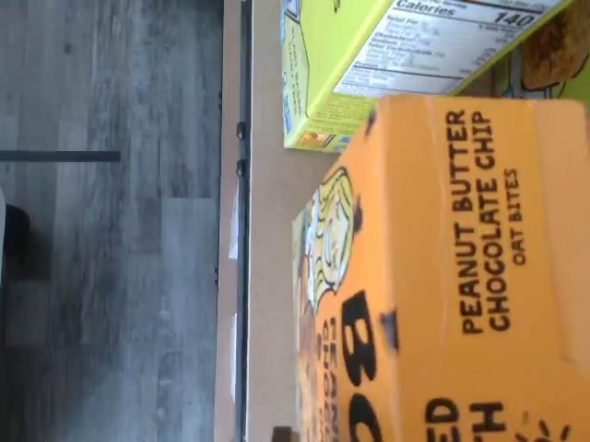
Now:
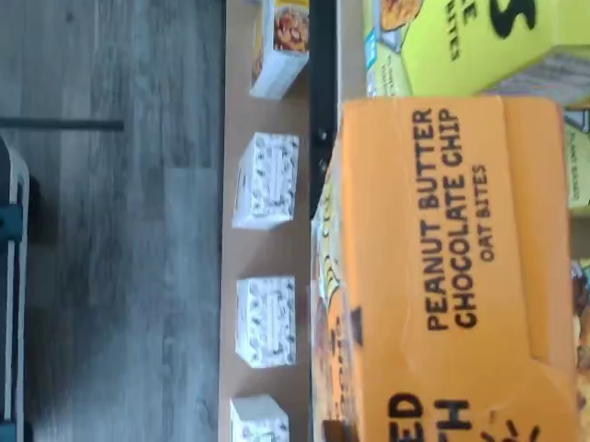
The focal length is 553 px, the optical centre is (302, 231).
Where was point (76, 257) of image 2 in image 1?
[69, 293]
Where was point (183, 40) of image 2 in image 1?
[183, 67]
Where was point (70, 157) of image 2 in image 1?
[65, 190]
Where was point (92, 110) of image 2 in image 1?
[89, 142]
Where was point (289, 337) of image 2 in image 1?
hidden
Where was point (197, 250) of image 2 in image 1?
[195, 283]
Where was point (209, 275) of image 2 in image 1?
[208, 311]
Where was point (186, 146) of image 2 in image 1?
[185, 176]
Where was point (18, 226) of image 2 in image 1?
out of view
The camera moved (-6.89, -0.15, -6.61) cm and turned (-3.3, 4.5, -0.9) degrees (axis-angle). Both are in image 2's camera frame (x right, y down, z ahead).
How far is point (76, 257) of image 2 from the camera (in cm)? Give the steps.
Same point in image 1: (69, 293)
Lens distortion: small
With the camera's turn undone = (69, 293) rotated by (3.3, -4.5, 0.9) degrees = (17, 258)
Disparity in x = 17 - 76 = -59 px
Pixels from centre = 17 - 302 = -285 px
Depth = (focal length * move right - pixels from centre * move ahead) / disparity = (553 * (-6.89) - (-285) * (-6.61)) / (-59) = (-3810.17 - 1883.85) / (-59) = -5694.02 / (-59) = 96.5 cm
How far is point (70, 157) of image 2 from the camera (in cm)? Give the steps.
Same point in image 1: (65, 190)
Lens distortion: small
With the camera's turn undone = (65, 190) rotated by (3.3, -4.5, 0.9) degrees = (11, 151)
Disparity in x = 11 - 70 = -59 px
Pixels from centre = 11 - 302 = -291 px
Depth = (focal length * move right - pixels from centre * move ahead) / disparity = (553 * (-6.89) - (-291) * (-6.61)) / (-59) = (-3810.17 - 1923.51) / (-59) = -5733.68 / (-59) = 97.2 cm
